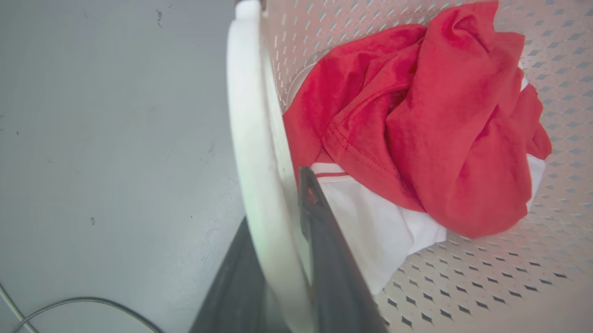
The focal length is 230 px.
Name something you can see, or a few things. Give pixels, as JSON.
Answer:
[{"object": "white loop handle", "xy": [248, 115]}]

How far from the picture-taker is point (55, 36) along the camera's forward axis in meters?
0.404
